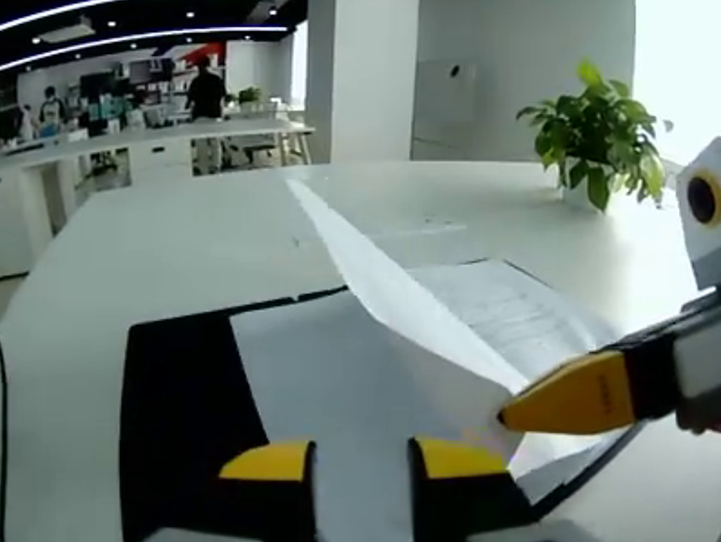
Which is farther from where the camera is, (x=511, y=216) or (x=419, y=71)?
(x=419, y=71)

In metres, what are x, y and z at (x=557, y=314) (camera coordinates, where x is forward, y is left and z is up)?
(0.382, -0.218, -0.049)

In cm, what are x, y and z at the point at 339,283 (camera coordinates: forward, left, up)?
(45.3, 2.5, -1.5)

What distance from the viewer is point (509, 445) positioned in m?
0.135

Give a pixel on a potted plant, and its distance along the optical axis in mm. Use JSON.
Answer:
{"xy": [591, 138], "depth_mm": 728}

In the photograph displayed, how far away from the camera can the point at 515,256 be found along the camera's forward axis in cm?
54.6

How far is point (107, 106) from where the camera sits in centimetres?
421.2

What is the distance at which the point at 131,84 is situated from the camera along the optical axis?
3.774 m

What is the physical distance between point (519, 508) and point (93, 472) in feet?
0.880

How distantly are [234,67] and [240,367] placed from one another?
22.840 ft

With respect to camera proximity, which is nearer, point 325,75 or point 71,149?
point 71,149

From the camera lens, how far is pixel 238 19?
17.884ft

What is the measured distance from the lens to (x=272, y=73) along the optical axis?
6.033 meters

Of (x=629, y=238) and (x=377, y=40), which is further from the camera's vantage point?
(x=377, y=40)

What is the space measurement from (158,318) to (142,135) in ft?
8.224

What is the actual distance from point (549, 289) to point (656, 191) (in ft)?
2.227

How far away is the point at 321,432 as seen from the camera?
0.818 feet

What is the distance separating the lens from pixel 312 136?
306.7 cm

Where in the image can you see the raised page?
(394, 283)
